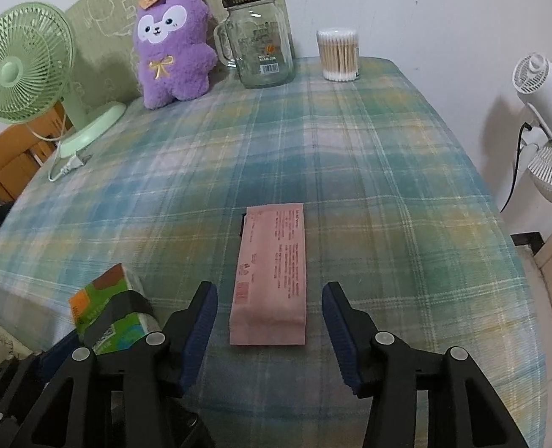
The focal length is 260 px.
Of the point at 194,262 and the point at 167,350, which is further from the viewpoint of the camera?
the point at 194,262

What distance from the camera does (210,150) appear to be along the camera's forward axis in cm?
24.6

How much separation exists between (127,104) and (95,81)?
0.11 meters

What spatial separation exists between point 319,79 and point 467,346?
1.135 ft

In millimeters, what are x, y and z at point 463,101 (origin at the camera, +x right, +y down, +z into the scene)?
(394, -255, 393)

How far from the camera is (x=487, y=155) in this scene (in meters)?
0.48

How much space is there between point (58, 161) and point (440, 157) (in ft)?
1.93

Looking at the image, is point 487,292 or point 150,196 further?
point 150,196

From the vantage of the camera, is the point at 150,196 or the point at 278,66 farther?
the point at 278,66

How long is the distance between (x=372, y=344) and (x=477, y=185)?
0.17 m

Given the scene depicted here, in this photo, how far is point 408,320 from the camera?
0.385 ft

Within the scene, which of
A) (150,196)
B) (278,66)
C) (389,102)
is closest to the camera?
(150,196)

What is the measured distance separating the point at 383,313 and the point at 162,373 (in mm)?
108

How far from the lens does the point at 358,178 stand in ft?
0.61

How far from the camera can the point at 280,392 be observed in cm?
10.7

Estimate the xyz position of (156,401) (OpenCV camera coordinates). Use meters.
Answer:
(-0.029, 0.044, 0.049)

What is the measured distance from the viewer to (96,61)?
1.211ft

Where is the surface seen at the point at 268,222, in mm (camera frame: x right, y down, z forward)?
(-5, -1, 174)

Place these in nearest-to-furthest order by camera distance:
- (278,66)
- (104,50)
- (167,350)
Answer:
(167,350) → (278,66) → (104,50)

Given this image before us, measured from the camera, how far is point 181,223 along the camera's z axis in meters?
0.19

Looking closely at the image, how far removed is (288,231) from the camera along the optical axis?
16.6 cm

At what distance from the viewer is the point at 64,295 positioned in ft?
0.54

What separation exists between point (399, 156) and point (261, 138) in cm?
12.8
